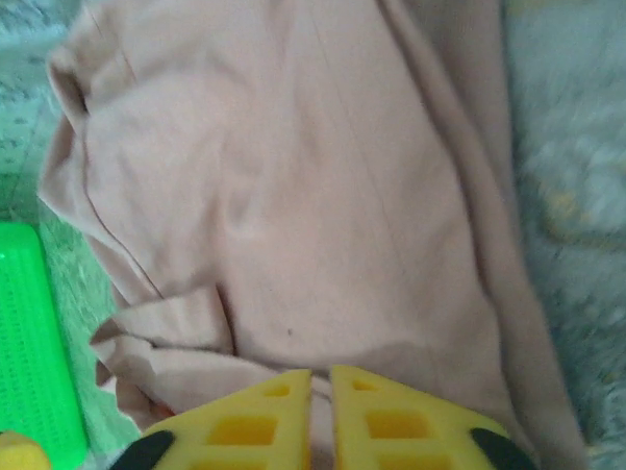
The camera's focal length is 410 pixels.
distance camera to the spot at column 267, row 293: 141 mm
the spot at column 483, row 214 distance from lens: 89 mm
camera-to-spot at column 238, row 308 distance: 157 mm
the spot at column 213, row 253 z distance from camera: 166 mm
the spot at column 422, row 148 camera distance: 91 mm
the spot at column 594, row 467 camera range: 88 mm
